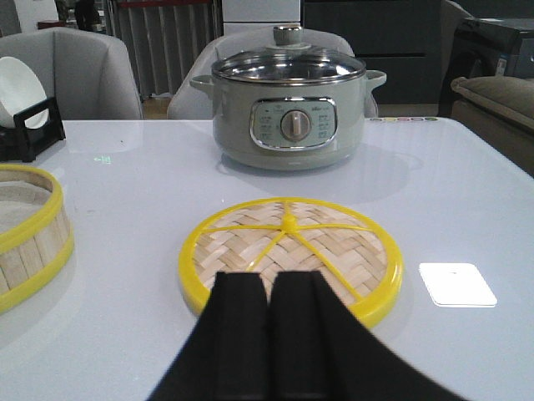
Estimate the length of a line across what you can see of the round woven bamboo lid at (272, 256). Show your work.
Actual span ≈ 21.4 cm
Edge pixels: (182, 249), (401, 267)
Span in pixels = √((401 − 182)² + (267 − 249)²) = 220 px
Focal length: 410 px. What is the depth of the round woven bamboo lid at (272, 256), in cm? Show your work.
Depth = focal length × actual span ÷ span in pixels = 410 × 21.4 ÷ 220 = 39.9 cm
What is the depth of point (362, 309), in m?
0.337
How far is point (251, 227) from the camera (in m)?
0.419
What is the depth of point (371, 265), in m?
0.381
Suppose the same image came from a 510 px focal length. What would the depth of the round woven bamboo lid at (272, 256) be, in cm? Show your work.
Depth = focal length × actual span ÷ span in pixels = 510 × 21.4 ÷ 220 = 49.6 cm
